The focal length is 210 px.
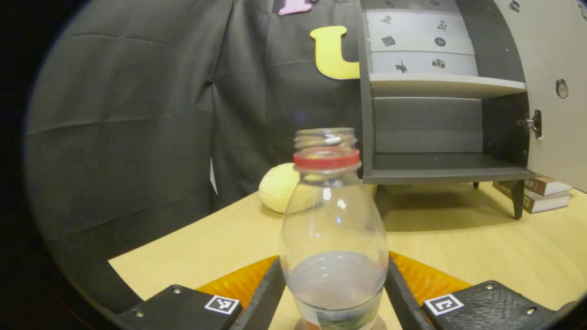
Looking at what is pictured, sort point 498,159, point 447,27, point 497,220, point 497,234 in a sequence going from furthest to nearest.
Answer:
point 447,27 → point 498,159 → point 497,220 → point 497,234

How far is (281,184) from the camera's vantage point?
1.699 feet

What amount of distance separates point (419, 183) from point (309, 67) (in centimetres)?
70.3

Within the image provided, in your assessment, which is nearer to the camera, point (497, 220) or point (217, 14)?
point (497, 220)

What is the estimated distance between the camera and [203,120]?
3.001 ft

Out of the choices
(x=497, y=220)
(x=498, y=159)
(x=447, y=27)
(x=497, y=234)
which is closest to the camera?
(x=497, y=234)

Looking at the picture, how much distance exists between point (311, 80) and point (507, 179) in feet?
2.566

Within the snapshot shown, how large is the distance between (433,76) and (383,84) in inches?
4.03

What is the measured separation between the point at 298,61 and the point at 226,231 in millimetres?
778

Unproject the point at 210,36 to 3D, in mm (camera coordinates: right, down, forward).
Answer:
(-493, -757, 860)

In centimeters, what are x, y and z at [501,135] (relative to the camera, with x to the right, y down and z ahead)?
(53.2, -7.7, 33.3)

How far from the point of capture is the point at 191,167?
881mm

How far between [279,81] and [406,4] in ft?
2.118

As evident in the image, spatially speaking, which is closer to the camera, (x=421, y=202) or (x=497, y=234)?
(x=497, y=234)

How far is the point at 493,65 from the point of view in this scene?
0.304m

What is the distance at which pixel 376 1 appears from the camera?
50.2cm

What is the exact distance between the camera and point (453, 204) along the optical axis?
419mm

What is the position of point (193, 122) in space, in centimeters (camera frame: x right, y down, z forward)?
(-47.4, -21.2, 87.6)

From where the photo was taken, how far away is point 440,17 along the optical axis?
415 millimetres

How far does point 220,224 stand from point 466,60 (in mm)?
936

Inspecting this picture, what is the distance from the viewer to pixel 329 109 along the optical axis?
0.804 m

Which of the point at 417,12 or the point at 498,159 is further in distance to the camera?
the point at 417,12

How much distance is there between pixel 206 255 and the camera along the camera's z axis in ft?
1.174
